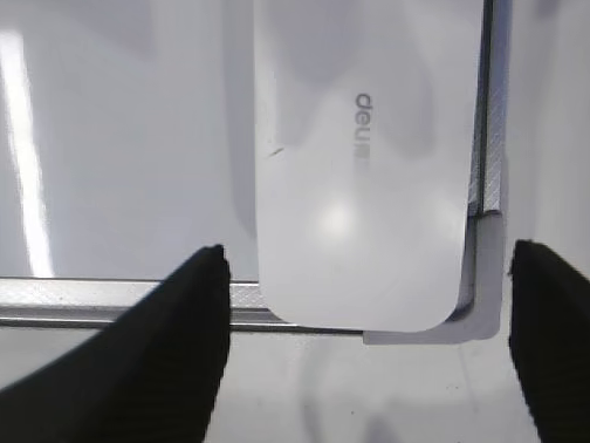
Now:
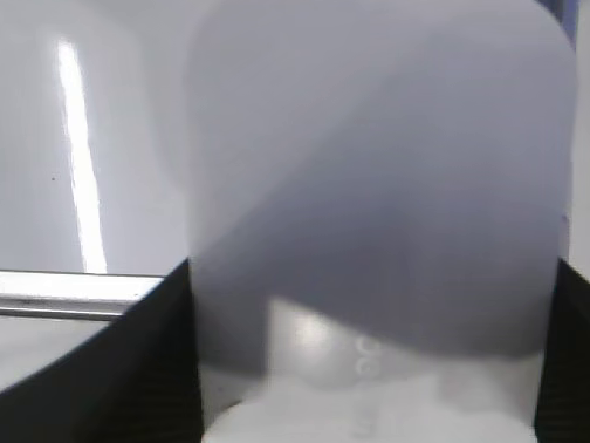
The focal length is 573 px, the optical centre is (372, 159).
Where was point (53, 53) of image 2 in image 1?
out of view
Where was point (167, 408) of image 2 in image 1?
on the gripper
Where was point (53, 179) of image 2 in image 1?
out of view
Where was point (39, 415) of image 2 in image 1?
on the gripper
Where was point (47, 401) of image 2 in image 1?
on the gripper
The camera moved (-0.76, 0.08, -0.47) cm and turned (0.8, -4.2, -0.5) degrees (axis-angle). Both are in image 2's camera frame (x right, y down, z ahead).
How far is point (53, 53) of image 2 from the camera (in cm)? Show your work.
Match in image 1: out of view, so can't triangulate
Depth ≈ 21.6 cm
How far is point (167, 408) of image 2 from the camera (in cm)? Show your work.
Match in image 1: it moves with the camera, so can't triangulate
Depth ≈ 8.4 cm
